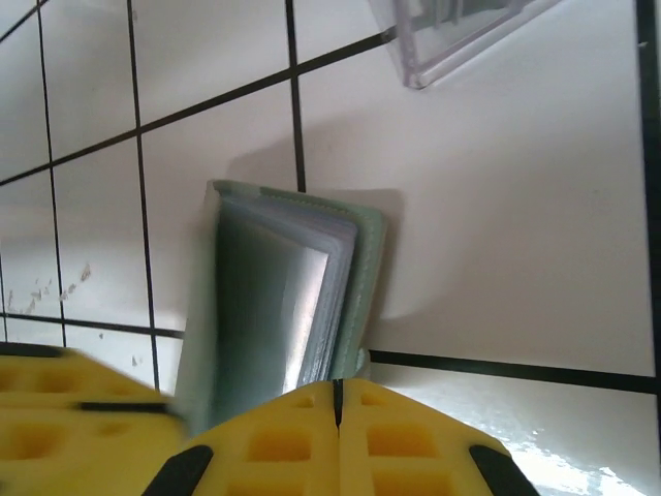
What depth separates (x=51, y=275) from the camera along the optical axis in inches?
10.45

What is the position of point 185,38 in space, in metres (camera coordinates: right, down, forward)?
(-0.064, -0.094, 0.178)

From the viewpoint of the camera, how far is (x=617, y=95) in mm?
94

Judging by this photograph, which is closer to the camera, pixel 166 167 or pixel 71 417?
pixel 71 417

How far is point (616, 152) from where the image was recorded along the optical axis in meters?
0.094

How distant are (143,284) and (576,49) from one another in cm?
20.0

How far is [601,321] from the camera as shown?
98 millimetres

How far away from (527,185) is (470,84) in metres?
0.032

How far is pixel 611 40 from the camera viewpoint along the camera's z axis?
9.4cm

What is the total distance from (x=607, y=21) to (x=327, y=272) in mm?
95

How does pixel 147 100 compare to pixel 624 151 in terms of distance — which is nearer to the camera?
pixel 624 151

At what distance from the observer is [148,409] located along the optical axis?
96mm

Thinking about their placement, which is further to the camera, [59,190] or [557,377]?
[59,190]

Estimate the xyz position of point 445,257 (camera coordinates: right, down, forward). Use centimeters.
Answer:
(3.3, 0.2, 11.8)

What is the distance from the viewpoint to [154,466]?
0.089 metres

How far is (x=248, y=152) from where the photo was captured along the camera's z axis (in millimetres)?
160

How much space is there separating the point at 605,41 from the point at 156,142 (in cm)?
17.8
